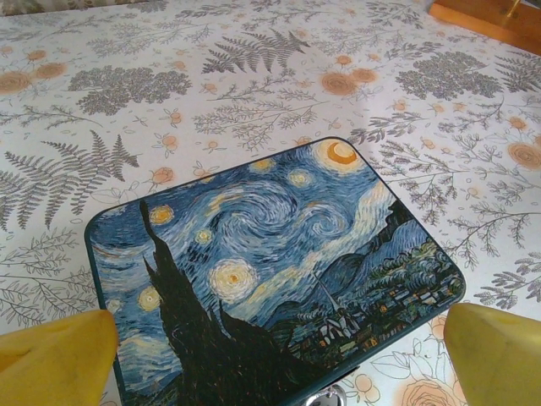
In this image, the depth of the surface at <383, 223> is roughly 19.0 cm.
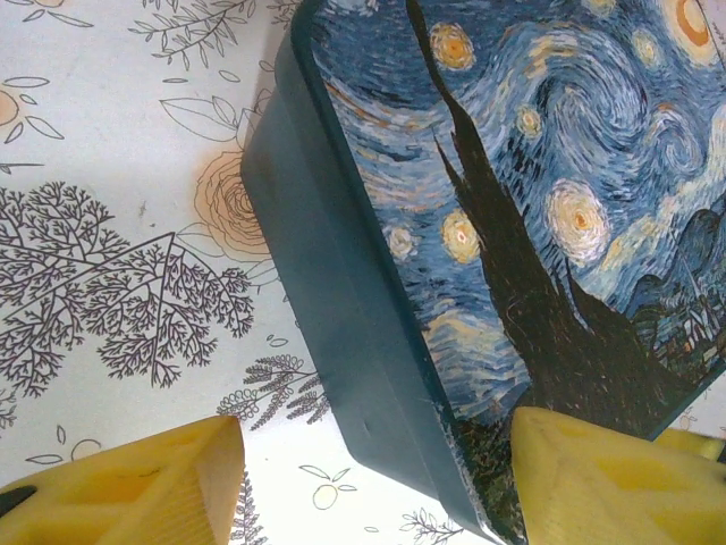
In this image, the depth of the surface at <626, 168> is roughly 12.9 cm.
